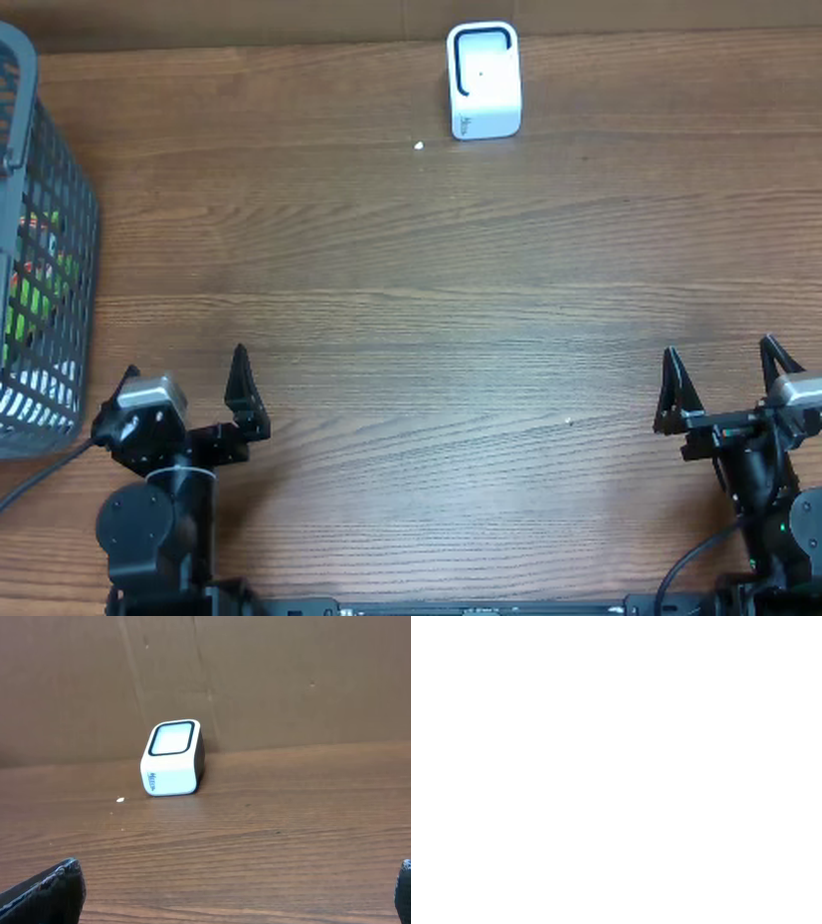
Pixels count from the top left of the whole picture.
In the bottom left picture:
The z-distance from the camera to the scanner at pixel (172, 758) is 51.2 centimeters.
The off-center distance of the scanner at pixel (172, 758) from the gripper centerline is 10.6 centimeters left.
